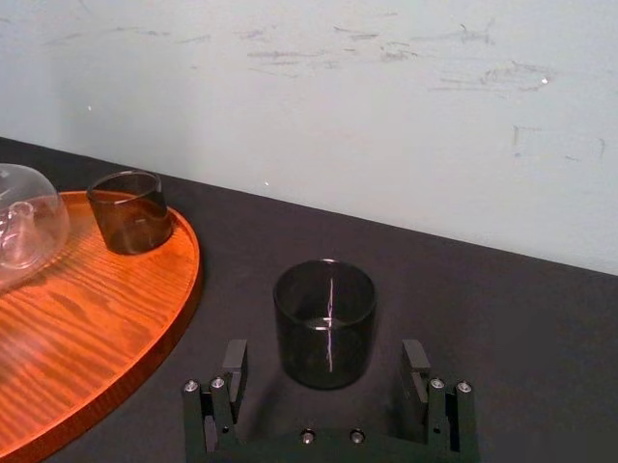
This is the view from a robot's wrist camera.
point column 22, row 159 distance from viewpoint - 23.7 inches
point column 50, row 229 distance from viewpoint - 13.3 inches
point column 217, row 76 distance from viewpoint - 17.1 inches
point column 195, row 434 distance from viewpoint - 5.4 inches
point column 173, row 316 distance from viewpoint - 11.1 inches
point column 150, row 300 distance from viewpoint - 12.5 inches
